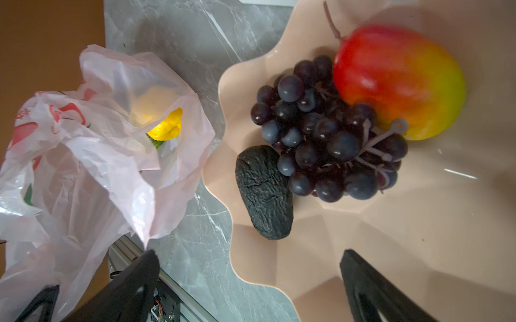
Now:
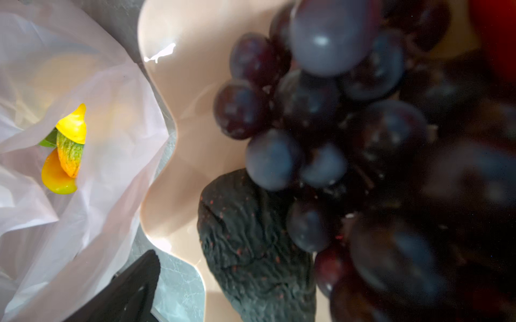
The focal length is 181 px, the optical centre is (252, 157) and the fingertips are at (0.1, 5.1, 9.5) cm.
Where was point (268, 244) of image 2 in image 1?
[269, 175]
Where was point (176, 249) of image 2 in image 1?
[217, 193]
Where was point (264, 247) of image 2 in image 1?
[268, 176]
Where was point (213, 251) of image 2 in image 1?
[244, 179]
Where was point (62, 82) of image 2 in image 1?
[159, 103]
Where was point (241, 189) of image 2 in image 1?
[258, 151]
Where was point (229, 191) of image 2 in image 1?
[252, 152]
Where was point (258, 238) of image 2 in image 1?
[265, 172]
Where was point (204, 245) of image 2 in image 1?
[239, 177]
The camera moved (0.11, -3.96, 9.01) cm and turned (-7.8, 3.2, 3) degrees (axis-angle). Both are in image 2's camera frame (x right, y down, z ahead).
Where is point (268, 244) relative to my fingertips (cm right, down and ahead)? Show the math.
Same point in image 1: (269, 175)
Lens distortion: small
Without the rotation = (269, 175) rotated by (7.8, -3.2, -3) degrees = (259, 150)
Parallax in y = 150 − 244 = -94 px
Pixels from centre = 150 − 157 = -7 px
Depth = (focal length × move down − pixels from centre × move ahead) ÷ parallax = (181 × (-3.96) − (-7) × 9.01) ÷ (-94) = (-716.76 − (-63.07)) ÷ (-94) = -653.69 ÷ (-94) = 7.0 cm
Right of the camera ≈ 0.6 cm
Down from the camera ≈ 3.1 cm
Offset = (right, down, depth) − fingertips = (0.6, 3.1, 7.0) − (0.1, 5.1, 9.5) = (0.5, -2.0, -2.5) cm
Between the fingers? no
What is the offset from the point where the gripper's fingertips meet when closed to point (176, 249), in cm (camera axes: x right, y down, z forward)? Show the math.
Same point in image 1: (217, 193)
Lens distortion: small
Without the rotation = (217, 193) rotated by (7.8, -3.2, -3) degrees = (208, 170)
Parallax in y = 170 − 249 = -79 px
Pixels from centre = 170 − 157 = 13 px
Depth = (focal length × move down − pixels from centre × move ahead) ÷ parallax = (181 × (-3.96) − 13 × 9.01) ÷ (-79) = (-716.76 − 117.13) ÷ (-79) = -833.89 ÷ (-79) = 10.6 cm
Right of the camera ≈ -4.5 cm
Down from the camera ≈ 5.1 cm
Offset = (right, down, depth) − fingertips = (-4.5, 5.1, 10.6) − (0.1, 5.1, 9.5) = (-4.6, 0.0, 1.1) cm
Between the fingers? maybe
